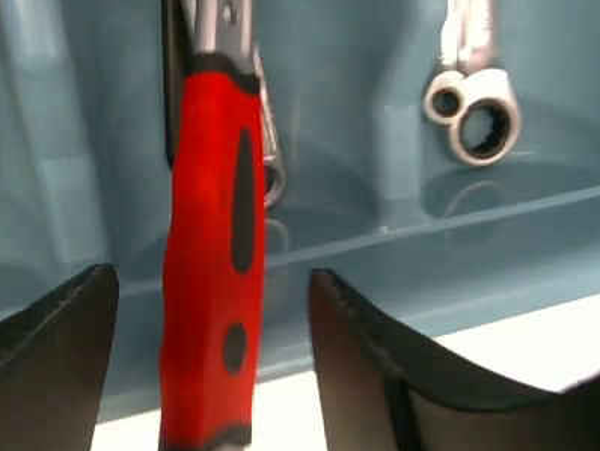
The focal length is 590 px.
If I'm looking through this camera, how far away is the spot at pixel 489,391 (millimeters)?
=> 74 mm
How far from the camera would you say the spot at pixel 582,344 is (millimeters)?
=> 367 mm
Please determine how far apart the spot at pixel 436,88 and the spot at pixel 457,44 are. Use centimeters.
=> 2.2 cm
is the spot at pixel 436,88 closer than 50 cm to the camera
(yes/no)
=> Yes
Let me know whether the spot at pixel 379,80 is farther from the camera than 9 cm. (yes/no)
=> Yes
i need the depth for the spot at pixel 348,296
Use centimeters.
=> 12.0 cm
